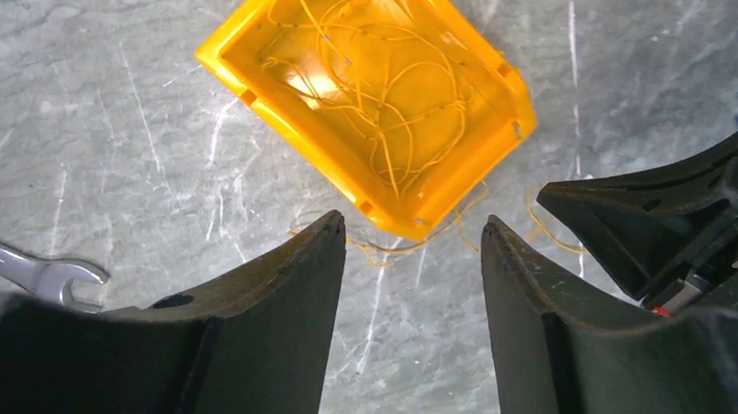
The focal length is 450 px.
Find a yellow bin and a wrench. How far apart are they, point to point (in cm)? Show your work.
Yellow bin: at (346, 52), depth ≈ 31.4 cm
Wrench: at (44, 277), depth ≈ 30.7 cm
Gap across the image ≈ 26.2 cm
Depth gap = 31.4 - 30.7 = 0.7 cm
Total distance = √(gap across the image² + depth gap²) = √(26.2² + 0.7²) = 26.2 cm
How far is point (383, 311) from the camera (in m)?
0.36
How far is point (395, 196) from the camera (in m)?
0.32
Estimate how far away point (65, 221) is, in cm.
30.9
